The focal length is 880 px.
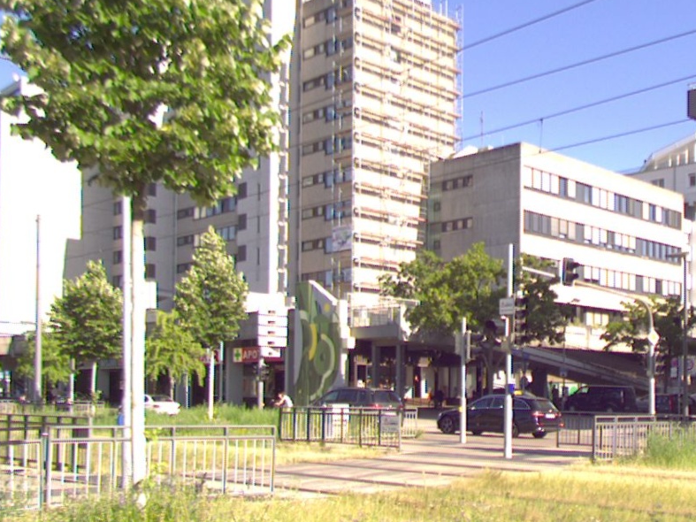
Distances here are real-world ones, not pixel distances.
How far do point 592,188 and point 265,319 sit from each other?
3886 centimetres

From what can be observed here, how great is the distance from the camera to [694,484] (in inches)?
486

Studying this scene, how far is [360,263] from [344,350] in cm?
2092

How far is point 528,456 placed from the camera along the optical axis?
1863cm

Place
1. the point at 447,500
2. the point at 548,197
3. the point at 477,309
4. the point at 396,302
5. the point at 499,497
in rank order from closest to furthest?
the point at 447,500
the point at 499,497
the point at 477,309
the point at 396,302
the point at 548,197

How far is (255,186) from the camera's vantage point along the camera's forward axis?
81552mm

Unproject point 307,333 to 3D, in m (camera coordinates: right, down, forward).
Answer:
(-2.42, 4.52, 56.47)

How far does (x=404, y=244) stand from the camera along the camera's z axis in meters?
77.3

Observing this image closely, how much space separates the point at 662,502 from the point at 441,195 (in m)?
67.8

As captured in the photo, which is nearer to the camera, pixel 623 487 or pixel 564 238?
pixel 623 487

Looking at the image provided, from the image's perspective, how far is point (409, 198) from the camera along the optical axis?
78366mm

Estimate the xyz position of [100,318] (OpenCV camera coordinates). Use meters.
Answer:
(-9.72, 2.37, 37.37)

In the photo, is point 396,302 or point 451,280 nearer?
point 451,280

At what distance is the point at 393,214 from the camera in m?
76.0

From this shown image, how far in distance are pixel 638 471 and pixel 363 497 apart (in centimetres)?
558

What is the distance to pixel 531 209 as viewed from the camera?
7159cm

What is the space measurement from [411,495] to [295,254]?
69.4m

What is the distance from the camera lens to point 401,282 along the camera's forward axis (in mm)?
62673

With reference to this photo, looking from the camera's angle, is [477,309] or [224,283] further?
[477,309]

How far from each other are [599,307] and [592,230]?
672 centimetres

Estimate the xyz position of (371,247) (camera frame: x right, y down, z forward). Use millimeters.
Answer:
(2182, -1064, 75274)

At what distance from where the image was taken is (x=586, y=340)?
70742 mm

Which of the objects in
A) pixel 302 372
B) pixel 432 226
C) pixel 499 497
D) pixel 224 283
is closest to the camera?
pixel 499 497
